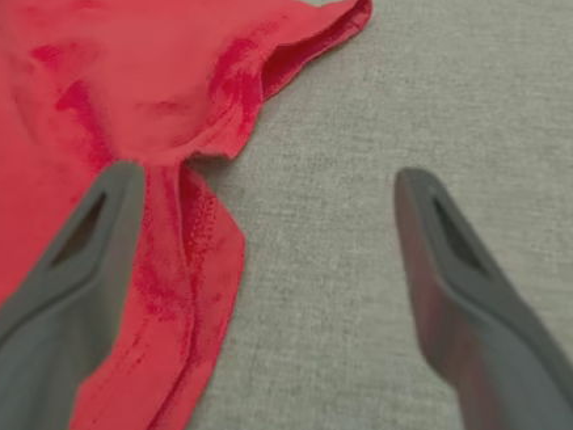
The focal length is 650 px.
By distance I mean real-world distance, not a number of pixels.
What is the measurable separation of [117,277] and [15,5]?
26.6 centimetres

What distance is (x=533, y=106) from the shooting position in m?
0.23

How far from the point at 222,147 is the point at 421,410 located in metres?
0.11

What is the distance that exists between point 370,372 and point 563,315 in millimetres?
53

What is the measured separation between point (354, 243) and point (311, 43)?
10.5 centimetres

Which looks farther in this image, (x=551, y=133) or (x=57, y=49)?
(x=57, y=49)

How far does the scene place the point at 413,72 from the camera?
0.25m

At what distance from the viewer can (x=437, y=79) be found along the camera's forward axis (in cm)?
24.9

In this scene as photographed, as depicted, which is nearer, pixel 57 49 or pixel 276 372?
pixel 276 372

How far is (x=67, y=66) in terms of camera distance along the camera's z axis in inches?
10.32

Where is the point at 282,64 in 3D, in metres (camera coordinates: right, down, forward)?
(-0.002, -0.061, 0.255)

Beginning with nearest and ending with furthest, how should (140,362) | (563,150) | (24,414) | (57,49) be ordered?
(24,414) → (140,362) → (563,150) → (57,49)

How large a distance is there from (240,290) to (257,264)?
0.034 feet

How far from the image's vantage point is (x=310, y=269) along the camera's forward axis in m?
0.19

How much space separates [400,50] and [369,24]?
0.03 m

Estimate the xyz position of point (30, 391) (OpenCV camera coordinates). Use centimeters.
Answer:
(-2.7, 1.9, 6.9)

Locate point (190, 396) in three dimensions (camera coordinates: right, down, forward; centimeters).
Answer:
(-2.4, 4.4, 16.1)

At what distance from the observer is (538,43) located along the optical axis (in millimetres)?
264

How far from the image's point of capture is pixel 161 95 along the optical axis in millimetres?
223

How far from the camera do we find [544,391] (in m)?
0.07

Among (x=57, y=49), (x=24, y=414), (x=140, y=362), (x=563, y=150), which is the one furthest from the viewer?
(x=57, y=49)

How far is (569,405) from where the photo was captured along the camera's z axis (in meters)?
0.07

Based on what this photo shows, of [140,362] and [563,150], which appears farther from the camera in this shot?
[563,150]
